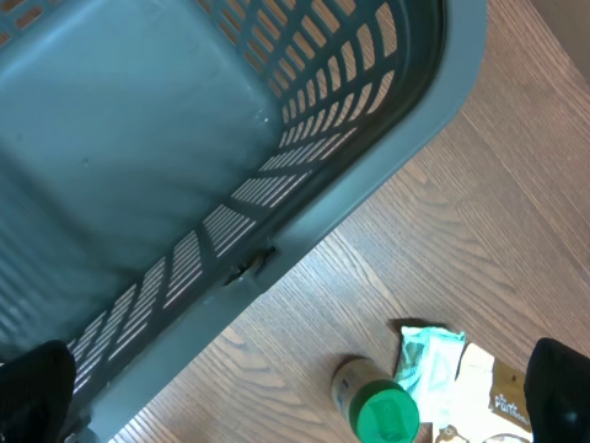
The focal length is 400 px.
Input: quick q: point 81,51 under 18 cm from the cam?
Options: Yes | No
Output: No
